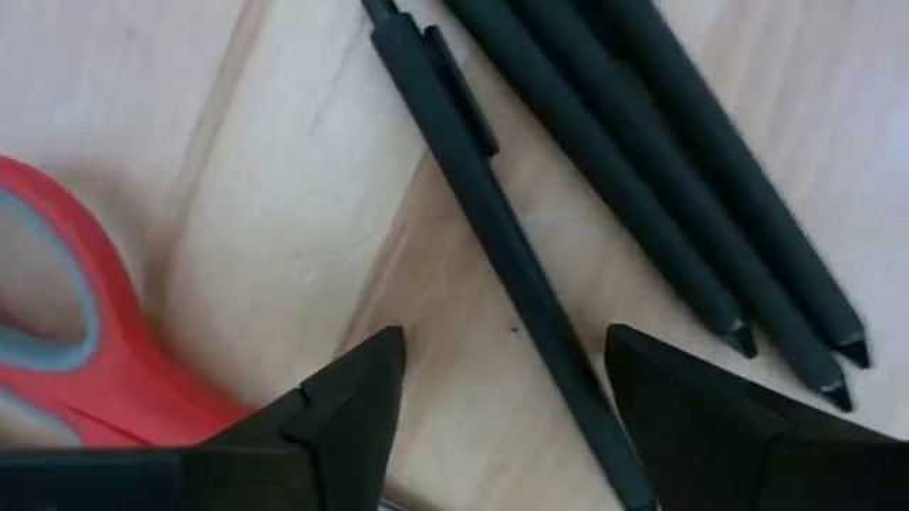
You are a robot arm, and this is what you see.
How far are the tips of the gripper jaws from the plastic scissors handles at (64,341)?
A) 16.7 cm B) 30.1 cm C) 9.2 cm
C) 9.2 cm
